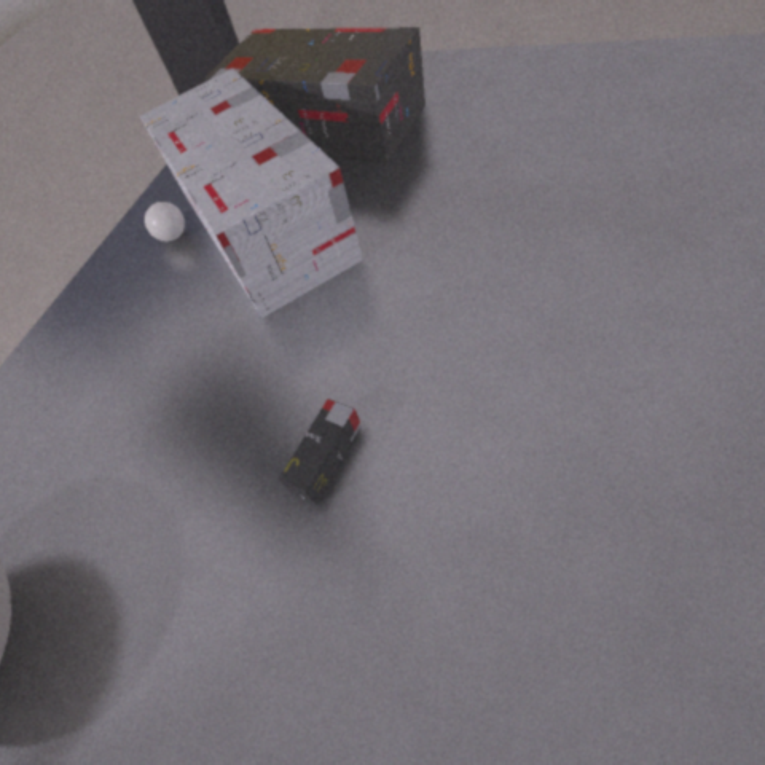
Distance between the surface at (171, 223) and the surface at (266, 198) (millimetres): 186 millimetres
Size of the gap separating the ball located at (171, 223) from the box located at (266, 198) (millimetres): 14 millimetres
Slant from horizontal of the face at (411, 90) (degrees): 90 deg
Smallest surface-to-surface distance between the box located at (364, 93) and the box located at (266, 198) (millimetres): 10 millimetres
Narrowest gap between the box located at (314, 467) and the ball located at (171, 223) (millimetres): 289 millimetres
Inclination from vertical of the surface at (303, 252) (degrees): 0 deg
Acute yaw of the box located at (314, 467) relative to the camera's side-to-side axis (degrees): 63 deg
